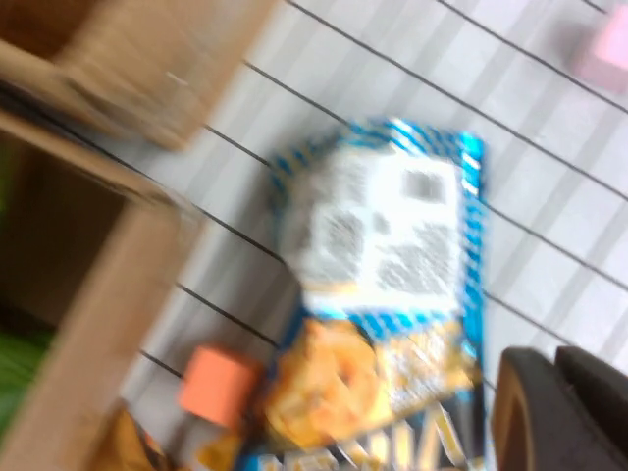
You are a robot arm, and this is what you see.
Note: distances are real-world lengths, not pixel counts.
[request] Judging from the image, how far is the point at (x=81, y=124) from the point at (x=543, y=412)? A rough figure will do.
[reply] around 0.37m
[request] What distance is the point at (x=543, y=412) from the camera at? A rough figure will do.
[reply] around 0.09m
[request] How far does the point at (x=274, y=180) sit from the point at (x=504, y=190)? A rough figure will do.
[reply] around 0.15m
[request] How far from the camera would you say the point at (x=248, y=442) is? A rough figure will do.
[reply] around 0.34m
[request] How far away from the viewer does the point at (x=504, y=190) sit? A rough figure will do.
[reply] around 0.38m
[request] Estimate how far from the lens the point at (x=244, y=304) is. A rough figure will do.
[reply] around 0.38m
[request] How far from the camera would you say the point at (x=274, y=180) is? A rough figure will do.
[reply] around 0.39m
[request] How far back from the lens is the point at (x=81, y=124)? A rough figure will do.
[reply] around 0.39m
